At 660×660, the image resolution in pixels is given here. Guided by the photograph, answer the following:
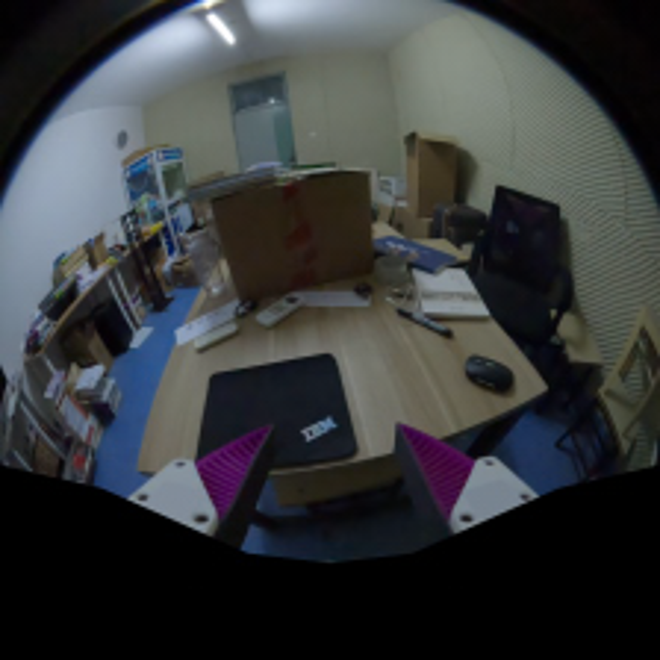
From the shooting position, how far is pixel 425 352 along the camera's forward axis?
1.587 feet

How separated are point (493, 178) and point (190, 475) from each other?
89.43 inches

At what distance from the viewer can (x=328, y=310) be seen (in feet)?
2.059

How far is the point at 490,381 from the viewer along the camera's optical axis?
381 mm

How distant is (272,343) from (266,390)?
0.137m

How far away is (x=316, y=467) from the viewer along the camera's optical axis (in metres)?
0.332

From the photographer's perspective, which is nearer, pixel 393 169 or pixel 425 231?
pixel 425 231

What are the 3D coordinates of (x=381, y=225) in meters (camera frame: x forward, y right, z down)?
(1.152, 0.245, -0.498)

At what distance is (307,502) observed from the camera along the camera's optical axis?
530mm

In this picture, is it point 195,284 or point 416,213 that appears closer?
point 416,213

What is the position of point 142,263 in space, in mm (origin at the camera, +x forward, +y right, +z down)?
(2099, -1966, -688)

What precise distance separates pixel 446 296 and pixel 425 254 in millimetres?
246

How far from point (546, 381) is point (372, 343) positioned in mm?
1219

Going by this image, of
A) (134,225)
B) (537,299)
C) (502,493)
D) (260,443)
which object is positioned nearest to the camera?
(502,493)

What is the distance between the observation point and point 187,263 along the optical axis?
252.4cm

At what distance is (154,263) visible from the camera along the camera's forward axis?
8.175ft

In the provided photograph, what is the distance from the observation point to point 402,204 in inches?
96.80

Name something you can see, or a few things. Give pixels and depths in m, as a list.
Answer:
- large cardboard box (293,231): 0.618 m
- black mouse mat (284,405): 0.416 m
- dark computer mouse (487,372): 0.387 m
- black office chair (525,260): 1.083 m
- wooden table (399,360): 0.474 m
